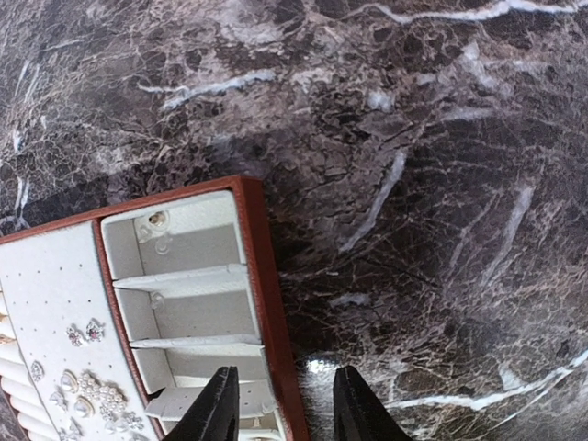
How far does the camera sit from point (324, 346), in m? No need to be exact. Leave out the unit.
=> 0.11
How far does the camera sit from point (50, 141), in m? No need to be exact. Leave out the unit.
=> 0.13
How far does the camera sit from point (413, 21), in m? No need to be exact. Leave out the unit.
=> 0.10
